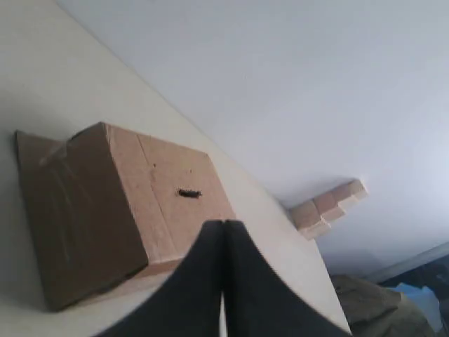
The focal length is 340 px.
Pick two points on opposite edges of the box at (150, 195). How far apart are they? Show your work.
True size ~ 21.1 cm
Edges: (29, 222), (219, 181)
Size in pixels = sqrt((219 - 29)**2 + (222 - 181)**2) = 194 px
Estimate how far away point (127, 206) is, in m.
0.27
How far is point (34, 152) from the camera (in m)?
0.35
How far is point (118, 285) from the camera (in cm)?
26.2
